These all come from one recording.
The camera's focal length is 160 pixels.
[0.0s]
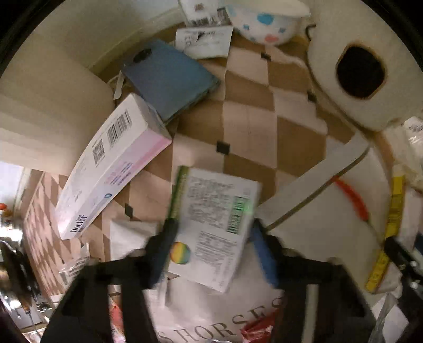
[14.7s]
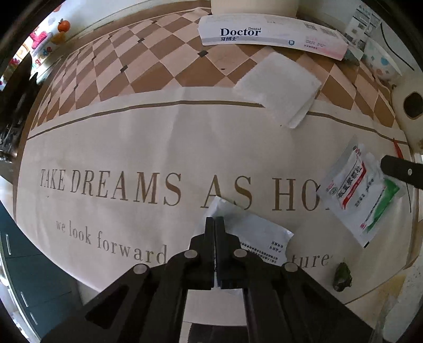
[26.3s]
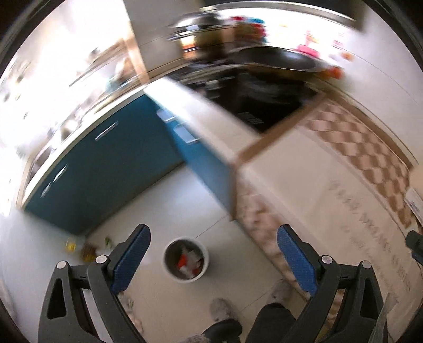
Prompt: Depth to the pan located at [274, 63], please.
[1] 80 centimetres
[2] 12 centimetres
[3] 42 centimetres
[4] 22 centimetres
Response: 3

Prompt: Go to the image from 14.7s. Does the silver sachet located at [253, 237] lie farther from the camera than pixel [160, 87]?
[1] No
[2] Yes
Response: 1

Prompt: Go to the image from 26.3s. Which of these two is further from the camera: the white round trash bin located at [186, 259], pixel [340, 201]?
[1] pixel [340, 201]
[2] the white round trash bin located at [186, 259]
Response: 2

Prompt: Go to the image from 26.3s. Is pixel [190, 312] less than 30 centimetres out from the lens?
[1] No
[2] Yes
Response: 1

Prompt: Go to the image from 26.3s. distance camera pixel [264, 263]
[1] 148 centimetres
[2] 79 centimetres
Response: 2

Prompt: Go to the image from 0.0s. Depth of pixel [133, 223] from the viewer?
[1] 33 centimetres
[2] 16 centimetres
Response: 2

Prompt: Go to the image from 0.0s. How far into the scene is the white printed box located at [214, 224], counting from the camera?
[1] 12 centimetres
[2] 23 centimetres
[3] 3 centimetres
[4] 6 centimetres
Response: 1

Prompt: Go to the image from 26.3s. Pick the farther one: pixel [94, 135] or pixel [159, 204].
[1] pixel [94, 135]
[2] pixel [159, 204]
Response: 2

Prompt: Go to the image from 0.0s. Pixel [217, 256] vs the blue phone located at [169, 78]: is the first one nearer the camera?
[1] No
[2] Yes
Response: 2

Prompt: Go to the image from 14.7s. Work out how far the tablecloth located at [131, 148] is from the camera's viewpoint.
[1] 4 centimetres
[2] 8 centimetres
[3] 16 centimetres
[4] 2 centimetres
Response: 3

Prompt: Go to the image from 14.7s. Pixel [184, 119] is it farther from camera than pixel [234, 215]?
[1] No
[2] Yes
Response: 2

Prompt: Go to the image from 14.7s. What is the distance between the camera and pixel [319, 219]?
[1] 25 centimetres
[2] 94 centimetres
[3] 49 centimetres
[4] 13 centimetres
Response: 4

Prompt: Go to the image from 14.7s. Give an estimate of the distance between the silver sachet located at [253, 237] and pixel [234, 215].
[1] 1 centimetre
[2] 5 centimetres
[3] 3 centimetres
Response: 3

